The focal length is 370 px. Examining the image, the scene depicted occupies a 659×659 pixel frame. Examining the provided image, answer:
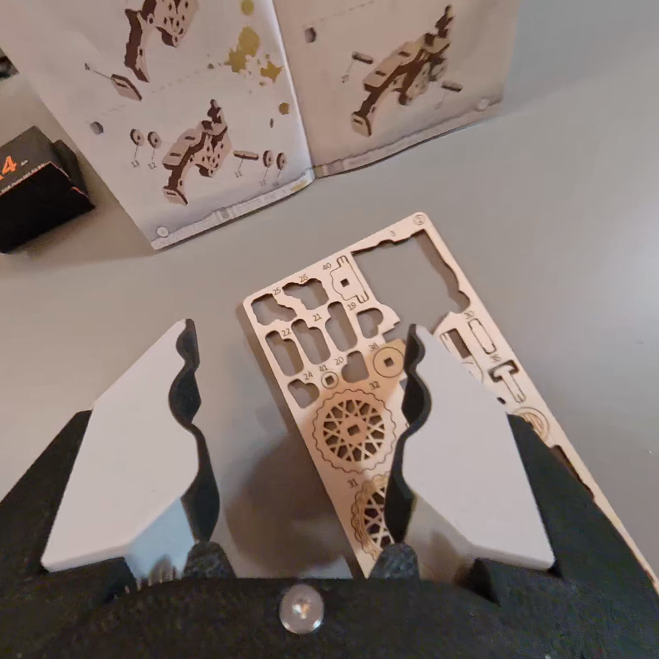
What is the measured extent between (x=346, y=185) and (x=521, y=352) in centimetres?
10.8

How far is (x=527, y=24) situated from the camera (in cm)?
19.6

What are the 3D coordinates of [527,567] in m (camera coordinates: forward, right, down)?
(0.059, 0.031, 0.038)

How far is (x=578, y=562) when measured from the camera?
2.33 inches

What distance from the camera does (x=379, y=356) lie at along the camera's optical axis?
0.516ft

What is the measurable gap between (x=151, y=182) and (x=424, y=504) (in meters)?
0.162

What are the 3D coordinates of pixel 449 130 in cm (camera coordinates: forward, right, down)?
(18.3, 5.5, -9.1)

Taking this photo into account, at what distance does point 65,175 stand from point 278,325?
0.125 meters

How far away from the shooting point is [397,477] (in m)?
0.073

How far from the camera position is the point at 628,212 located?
0.166m

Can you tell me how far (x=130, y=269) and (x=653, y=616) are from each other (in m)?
0.206

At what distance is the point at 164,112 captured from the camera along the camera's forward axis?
0.144 metres

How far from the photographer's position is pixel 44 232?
7.48 inches

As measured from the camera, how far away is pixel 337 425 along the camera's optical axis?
0.494ft

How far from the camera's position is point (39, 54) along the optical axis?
121mm

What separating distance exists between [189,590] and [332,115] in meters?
0.172

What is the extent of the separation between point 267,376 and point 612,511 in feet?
0.455

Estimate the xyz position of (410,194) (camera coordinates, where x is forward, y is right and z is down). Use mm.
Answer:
(178, 36, -61)
